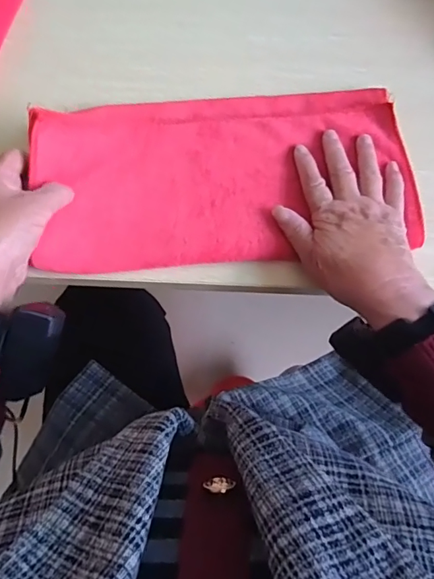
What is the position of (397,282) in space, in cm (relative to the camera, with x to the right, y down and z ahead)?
(13.1, -0.5, 33.9)

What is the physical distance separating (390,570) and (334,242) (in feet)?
0.773

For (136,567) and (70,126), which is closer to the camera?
(136,567)

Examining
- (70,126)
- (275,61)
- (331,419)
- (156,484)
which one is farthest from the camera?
(331,419)

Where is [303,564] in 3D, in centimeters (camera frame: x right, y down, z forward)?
(3.2, 10.3, 17.8)

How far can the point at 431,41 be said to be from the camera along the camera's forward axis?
472mm

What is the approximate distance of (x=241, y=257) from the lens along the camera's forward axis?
39.5 cm

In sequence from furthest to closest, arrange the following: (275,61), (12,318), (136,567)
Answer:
1. (275,61)
2. (12,318)
3. (136,567)

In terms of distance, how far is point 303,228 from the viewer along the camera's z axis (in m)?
0.388

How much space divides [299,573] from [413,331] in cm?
20.1

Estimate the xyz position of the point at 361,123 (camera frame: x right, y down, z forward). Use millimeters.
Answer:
(135, -155, 433)

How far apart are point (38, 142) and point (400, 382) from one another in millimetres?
336

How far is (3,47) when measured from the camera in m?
0.472

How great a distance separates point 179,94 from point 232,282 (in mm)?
198

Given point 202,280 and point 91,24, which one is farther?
point 91,24

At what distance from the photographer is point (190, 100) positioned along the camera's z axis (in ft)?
1.487

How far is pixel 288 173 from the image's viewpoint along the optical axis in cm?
41.9

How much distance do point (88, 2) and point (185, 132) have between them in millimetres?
212

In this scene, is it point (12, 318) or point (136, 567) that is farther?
point (12, 318)

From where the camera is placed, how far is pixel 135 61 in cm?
47.3

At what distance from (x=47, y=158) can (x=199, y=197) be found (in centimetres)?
13.2

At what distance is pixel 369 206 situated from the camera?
0.387 m

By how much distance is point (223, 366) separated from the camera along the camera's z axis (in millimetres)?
1194
